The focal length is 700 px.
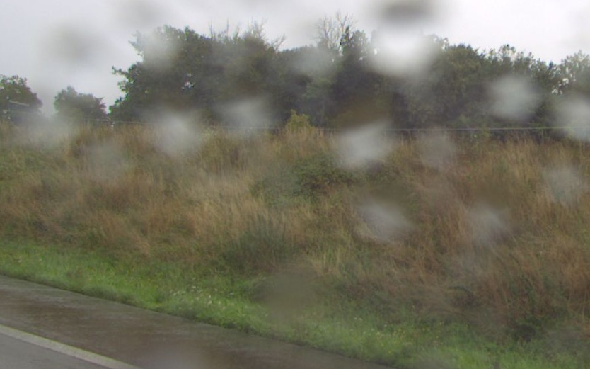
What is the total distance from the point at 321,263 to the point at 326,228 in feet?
5.87

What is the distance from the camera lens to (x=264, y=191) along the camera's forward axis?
787 inches

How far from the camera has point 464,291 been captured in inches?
509

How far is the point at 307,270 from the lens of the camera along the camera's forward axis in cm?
1550

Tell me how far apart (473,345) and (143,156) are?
17450 millimetres

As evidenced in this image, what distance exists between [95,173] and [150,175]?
2986mm

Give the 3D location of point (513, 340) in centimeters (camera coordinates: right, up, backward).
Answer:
(372, -254, -1134)

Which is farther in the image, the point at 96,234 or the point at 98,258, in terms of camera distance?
the point at 96,234

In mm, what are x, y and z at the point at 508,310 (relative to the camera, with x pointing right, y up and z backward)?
(3836, -2156, -12005)

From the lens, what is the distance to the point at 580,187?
14763 millimetres

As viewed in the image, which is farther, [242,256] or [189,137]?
[189,137]

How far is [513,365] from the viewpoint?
9.18m

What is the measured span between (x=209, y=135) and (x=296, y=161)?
5.35 metres

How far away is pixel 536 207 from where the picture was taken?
14.0 m

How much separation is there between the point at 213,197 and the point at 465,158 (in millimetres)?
7302

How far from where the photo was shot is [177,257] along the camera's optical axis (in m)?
18.1

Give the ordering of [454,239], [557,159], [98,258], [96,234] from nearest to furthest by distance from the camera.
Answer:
[454,239]
[557,159]
[98,258]
[96,234]

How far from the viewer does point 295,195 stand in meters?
19.4

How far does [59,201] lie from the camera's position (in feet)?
75.0

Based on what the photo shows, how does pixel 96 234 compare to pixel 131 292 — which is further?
pixel 96 234

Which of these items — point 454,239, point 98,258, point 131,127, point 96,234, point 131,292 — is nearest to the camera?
point 131,292

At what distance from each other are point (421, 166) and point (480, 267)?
5.97 meters

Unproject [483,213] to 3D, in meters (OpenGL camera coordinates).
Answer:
(3.86, -0.55, -13.98)
